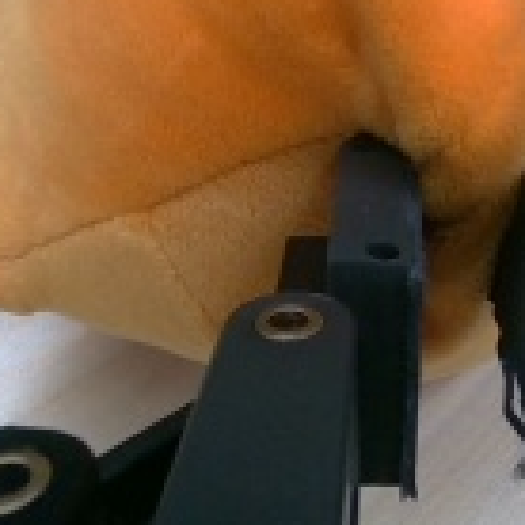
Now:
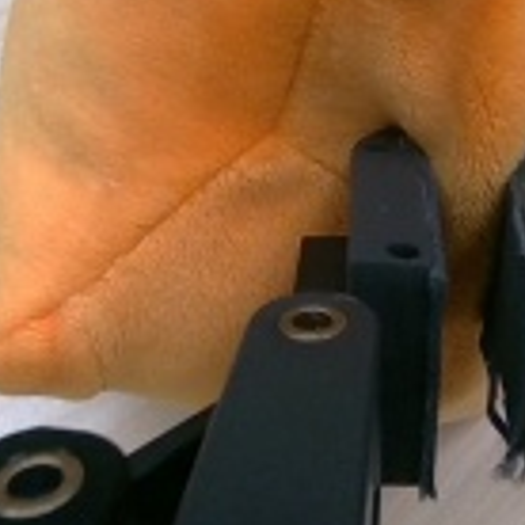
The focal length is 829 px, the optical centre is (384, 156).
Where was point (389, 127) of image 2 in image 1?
moved
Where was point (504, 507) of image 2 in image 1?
[476, 459]
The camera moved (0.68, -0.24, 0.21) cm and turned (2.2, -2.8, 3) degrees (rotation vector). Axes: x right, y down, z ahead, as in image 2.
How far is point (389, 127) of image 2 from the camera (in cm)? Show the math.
Same point in image 1: it moved, so can't triangulate
Depth by eye: about 10.1 cm
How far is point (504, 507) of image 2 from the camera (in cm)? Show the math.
Same point in image 1: (476, 459)
Lens distortion: small
Without the rotation = (476, 459) rotated by (-2.2, 2.8, -3) degrees = (536, 491)
Shift in x = 536 - 504 = 32 px
Pixels from centre = 536 - 384 = 152 px
Depth = (focal length * move right - pixels from centre * move ahead) / shift = (829 * 0.68 - 152 * 0.21) / 32 = (563.72 - 31.92) / 32 = 531.8 / 32 = 16.6 cm
